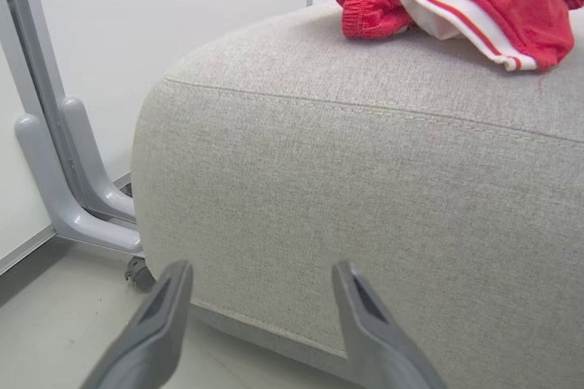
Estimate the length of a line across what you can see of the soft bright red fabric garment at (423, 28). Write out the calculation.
Real span ≈ 15.2 cm
Edges: (343, 28), (570, 28)
Apparent span = 570 - 343 = 227 px
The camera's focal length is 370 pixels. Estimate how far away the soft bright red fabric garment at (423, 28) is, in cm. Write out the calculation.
Distance = focal length * real span / apparent span = 370 * 15.2 / 227 = 24.8 cm
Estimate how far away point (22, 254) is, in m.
0.54
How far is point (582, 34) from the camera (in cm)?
28.5
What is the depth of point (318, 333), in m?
0.34
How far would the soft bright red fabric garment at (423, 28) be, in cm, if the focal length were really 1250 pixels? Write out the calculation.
Distance = focal length * real span / apparent span = 1250 * 15.2 / 227 = 83.7 cm
